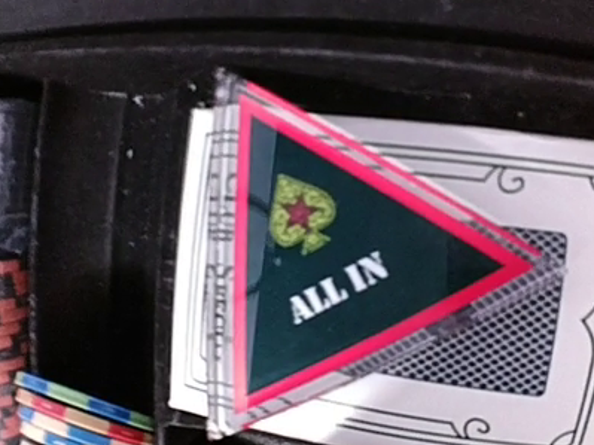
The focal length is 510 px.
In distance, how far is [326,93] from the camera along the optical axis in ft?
0.300

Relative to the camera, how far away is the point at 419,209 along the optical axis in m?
0.081

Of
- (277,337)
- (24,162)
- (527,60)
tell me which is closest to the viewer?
(527,60)

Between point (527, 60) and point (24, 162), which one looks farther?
point (24, 162)

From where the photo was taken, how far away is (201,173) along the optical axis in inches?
3.99

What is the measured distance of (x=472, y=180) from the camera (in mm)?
81

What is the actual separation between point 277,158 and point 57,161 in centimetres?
6.9

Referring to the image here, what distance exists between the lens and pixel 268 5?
0.083m

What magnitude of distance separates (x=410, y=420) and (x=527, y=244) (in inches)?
1.50

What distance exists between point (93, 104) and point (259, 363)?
8.4cm

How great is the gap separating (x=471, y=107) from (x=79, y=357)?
119 millimetres

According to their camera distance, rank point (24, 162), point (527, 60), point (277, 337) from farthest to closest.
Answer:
point (24, 162)
point (277, 337)
point (527, 60)

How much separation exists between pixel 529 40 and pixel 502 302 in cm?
4.4

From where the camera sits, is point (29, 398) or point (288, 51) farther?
point (29, 398)

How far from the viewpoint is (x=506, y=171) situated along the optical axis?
0.259ft

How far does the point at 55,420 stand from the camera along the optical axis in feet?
0.336

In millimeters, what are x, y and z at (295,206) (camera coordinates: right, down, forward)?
(0, -3, 88)

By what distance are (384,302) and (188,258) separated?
0.043 m

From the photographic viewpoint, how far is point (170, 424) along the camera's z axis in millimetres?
110

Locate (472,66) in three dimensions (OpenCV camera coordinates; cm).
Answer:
(2.7, -2.4, 7.2)

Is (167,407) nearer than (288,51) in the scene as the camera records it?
No

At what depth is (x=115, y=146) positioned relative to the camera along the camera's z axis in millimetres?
132

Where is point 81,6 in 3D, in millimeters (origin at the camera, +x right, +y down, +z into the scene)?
(-48, -46, 96)
